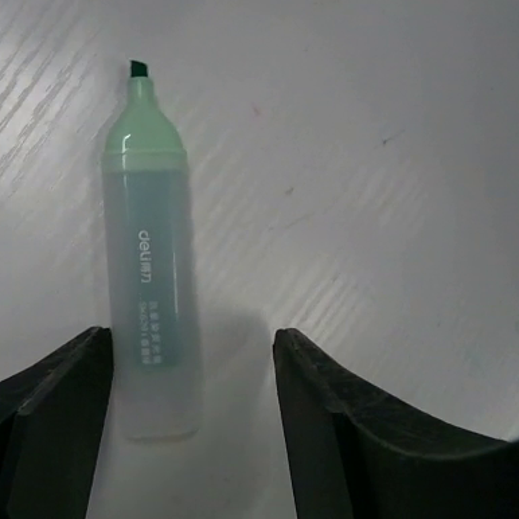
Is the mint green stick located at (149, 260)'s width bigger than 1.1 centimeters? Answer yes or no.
yes
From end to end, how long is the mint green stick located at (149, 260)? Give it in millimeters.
~108 millimeters
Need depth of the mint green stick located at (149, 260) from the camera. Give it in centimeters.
~14.3 centimeters
